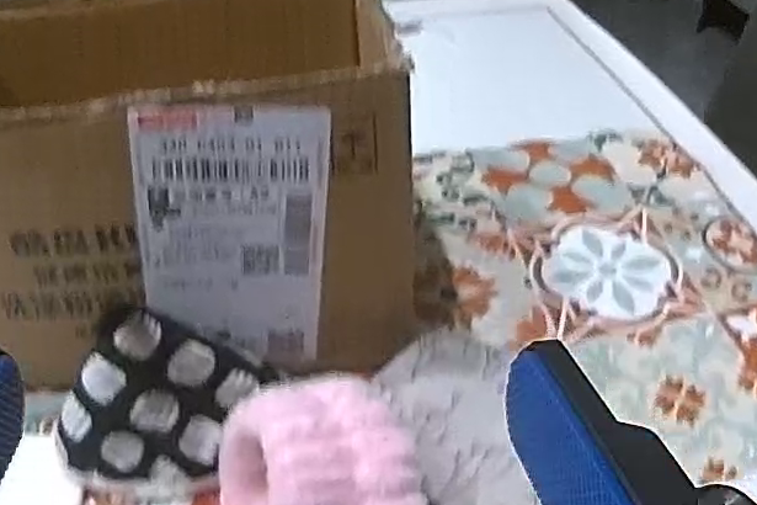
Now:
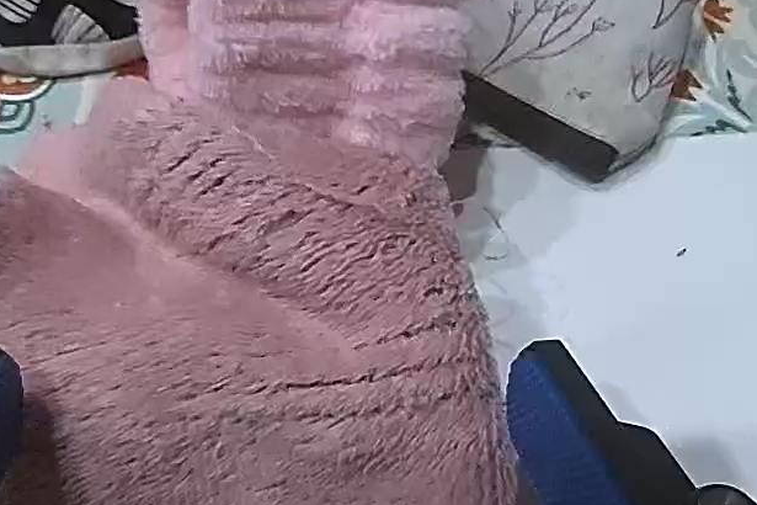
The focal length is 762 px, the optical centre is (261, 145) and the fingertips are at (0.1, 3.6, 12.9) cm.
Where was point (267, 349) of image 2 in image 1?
out of view
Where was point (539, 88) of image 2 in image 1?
out of view
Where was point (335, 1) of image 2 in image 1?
[351, 501]
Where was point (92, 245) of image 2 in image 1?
out of view
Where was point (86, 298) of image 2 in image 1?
out of view
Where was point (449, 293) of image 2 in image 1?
out of view
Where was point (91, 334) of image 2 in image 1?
out of view
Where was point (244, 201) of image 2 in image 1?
out of view
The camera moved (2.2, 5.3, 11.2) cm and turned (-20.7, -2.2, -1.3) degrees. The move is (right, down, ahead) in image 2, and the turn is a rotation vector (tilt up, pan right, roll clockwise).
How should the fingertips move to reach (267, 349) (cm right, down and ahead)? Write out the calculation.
Match in image 1: out of view, so can't triangulate
Depth ≈ 11.2 cm
Right of the camera = (x − centre x) × depth ÷ focal length = (267 − 261) × 11.2 ÷ 762 = 0.1 cm
Down from the camera = (y − centre y) × depth ÷ focal length = (349 − 145) × 11.2 ÷ 762 = 3.0 cm
From the fingertips = (right, down, depth) − fingertips = (0.1, 3.0, 11.2) − (0.1, 3.6, 12.9) = (0.0, -0.6, -1.7) cm
Between the fingers? yes
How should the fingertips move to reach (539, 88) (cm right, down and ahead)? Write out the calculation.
Match in image 1: out of view, so can't triangulate
Depth ≈ 17.2 cm
Right of the camera ≈ 6.6 cm
Down from the camera ≈ -1.4 cm
From the fingertips = (right, down, depth) − fingertips = (6.6, -1.4, 17.2) − (0.1, 3.6, 12.9) = (6.5, -5.0, 4.3) cm
Between the fingers? no
